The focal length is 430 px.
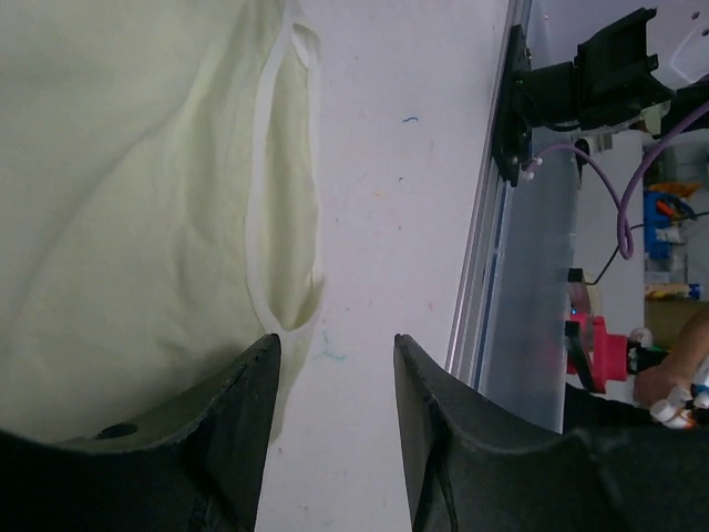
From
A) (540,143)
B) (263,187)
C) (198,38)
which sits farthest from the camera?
(540,143)

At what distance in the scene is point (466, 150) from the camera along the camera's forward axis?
1.259 feet

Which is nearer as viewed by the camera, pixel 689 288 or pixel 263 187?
pixel 263 187

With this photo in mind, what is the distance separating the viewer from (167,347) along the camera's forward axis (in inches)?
5.39

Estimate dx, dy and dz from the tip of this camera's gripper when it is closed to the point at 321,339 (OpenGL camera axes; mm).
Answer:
(-11, -9, -56)

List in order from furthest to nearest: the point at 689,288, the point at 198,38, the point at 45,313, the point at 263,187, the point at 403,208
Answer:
the point at 689,288 > the point at 403,208 > the point at 263,187 > the point at 198,38 > the point at 45,313

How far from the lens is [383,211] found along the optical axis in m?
0.26

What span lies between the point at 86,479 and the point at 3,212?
0.09 m

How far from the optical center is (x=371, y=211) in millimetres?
244

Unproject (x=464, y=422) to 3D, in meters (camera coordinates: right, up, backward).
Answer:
(0.018, -0.027, -0.076)

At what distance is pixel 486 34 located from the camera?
1.453 feet

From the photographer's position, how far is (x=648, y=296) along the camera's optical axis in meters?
2.33

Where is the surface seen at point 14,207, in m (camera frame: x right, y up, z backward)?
(-0.084, 0.015, -0.103)

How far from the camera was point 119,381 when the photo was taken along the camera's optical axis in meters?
0.12

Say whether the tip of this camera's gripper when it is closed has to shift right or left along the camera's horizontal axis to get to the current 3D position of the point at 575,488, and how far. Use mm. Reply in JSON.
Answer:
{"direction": "right", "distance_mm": 26}

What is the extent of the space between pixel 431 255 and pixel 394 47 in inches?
5.55

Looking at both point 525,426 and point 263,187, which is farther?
point 263,187

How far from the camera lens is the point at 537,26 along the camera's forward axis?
0.65 m

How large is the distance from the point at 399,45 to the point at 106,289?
0.24 meters

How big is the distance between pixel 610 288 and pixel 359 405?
2537mm

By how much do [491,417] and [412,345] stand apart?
50 millimetres

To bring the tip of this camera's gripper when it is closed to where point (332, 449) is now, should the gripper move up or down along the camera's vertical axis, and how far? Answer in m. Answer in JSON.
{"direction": "down", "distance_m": 0.063}

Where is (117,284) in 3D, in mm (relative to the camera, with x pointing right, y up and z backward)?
(-70, -4, -123)

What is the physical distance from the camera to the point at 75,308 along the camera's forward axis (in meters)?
0.11

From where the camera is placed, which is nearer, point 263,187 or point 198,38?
point 198,38

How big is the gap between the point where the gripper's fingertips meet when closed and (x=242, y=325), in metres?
0.04
